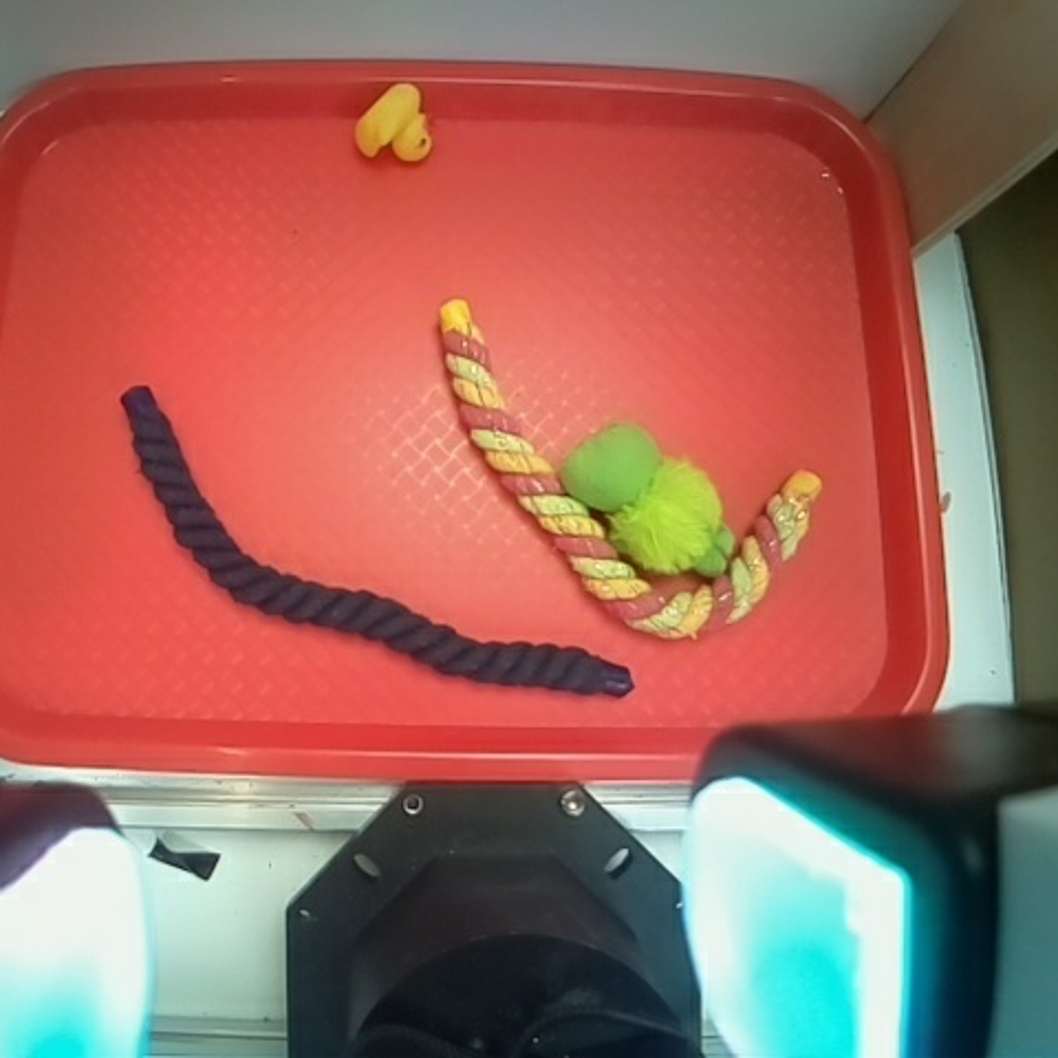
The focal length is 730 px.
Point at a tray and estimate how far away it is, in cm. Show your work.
Pixel: (673, 247)
Endpoints: (432, 65), (432, 776)
Size in the image = 776 − 65 = 711 px
Physical size ≈ 29.1 cm
Depth = focal length × physical size / size in the image = 730 × 29.1 / 711 = 29.9 cm
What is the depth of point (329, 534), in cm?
29.1
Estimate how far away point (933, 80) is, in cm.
27.3
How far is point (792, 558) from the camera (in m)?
0.29
